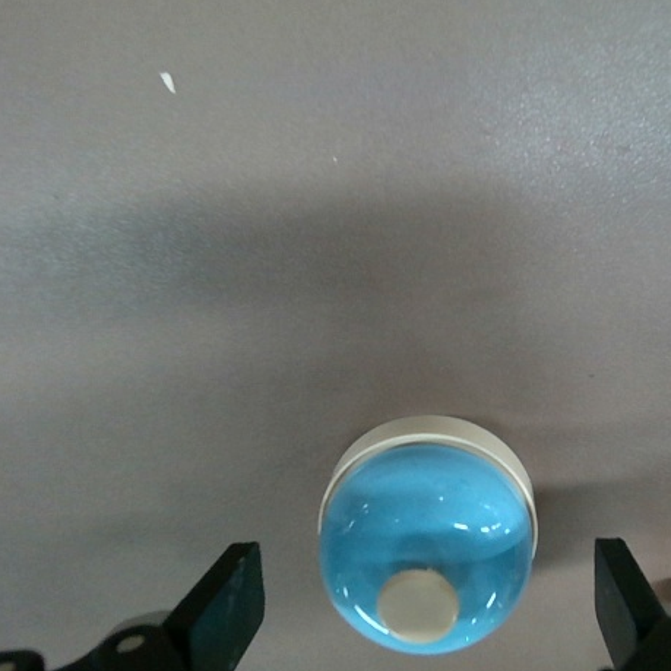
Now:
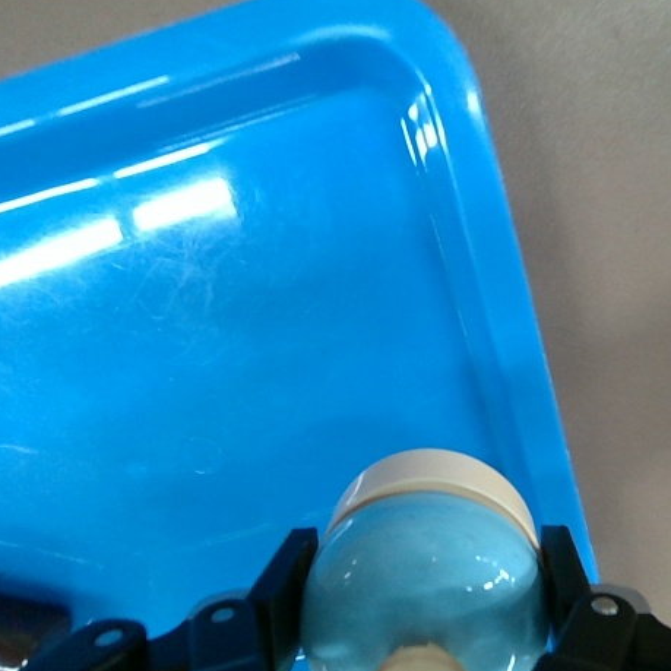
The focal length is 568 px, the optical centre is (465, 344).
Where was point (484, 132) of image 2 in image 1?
out of view
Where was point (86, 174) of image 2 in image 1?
out of view
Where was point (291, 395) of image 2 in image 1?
out of view
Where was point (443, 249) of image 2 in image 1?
out of view
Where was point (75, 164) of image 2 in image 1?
out of view
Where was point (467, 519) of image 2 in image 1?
moved
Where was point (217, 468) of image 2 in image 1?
out of view
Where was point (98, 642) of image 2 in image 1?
on the gripper
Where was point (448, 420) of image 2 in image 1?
out of view
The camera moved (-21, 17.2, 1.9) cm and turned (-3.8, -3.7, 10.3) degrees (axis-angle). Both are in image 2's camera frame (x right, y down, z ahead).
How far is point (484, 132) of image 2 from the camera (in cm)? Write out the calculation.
Match in image 1: out of view, so can't triangulate
Depth by eye ~ 15.3 cm
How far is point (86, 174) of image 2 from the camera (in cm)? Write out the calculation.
Match in image 1: out of view, so can't triangulate
Depth by eye ~ 18.6 cm
